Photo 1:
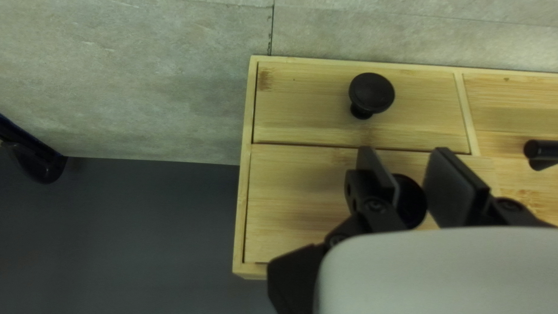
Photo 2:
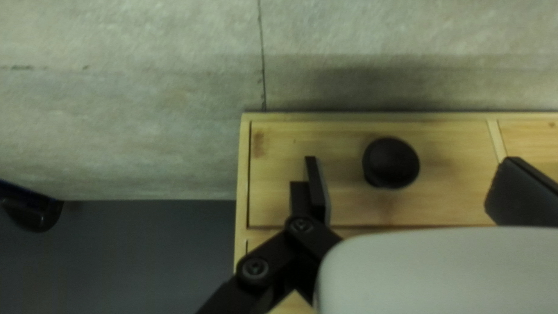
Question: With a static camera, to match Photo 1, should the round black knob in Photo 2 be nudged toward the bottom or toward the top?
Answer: toward the top

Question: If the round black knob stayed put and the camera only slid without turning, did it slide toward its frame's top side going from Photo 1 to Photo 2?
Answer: yes

